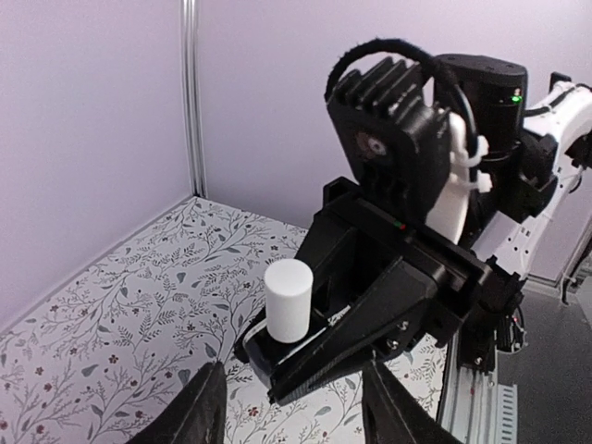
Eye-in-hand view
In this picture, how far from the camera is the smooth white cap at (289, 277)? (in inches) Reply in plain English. From the viewpoint of this photo, the smooth white cap at (289, 277) is 3.9 inches away.
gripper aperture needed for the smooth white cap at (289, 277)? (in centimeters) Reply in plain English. Measured across, the smooth white cap at (289, 277) comes to 1.4 centimeters.
